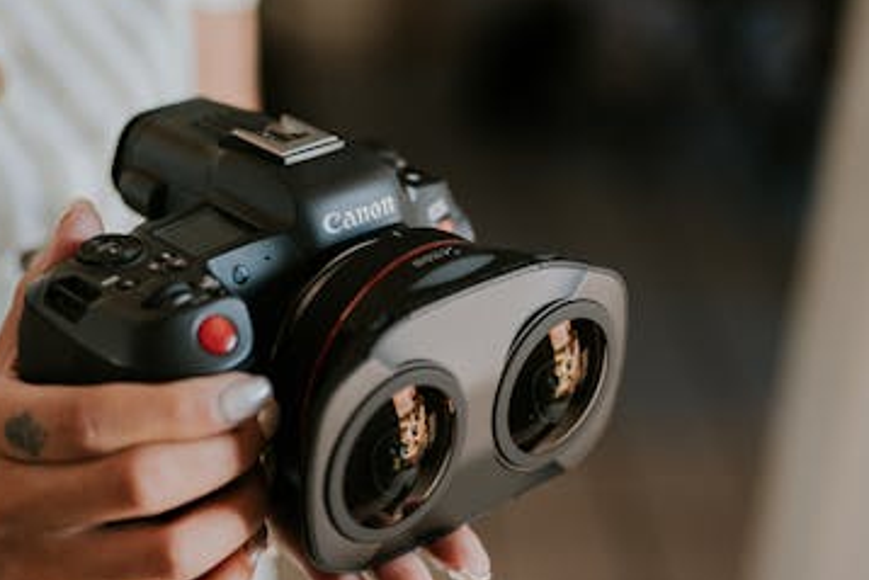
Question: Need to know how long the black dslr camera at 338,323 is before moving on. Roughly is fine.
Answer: The estimate for the length of the black dslr camera at 338,323 is 6 in.

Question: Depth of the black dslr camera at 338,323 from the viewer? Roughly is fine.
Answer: The camera is separated from the black dslr camera at 338,323 by 26 in.

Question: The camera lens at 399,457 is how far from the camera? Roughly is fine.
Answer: Looking through the camera, the camera lens at 399,457 is about 27 in away.

